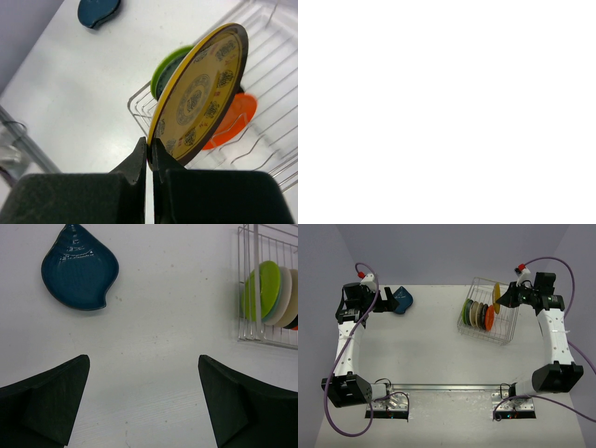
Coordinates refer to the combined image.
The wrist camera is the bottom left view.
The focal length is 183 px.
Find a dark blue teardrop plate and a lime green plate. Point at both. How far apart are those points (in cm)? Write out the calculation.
Dark blue teardrop plate: at (79, 271), depth ≈ 40.1 cm
Lime green plate: at (264, 284), depth ≈ 41.9 cm
Gap across the image ≈ 42.5 cm
Depth gap = 41.9 − 40.1 = 1.8 cm
Distance = √(gap across the image² + depth gap²) = √(42.5² + 1.8²) = 42.5 cm
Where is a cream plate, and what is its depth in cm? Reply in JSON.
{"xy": [285, 294], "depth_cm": 40.1}
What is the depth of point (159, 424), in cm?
41.9
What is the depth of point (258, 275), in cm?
43.5
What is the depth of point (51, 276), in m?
0.382
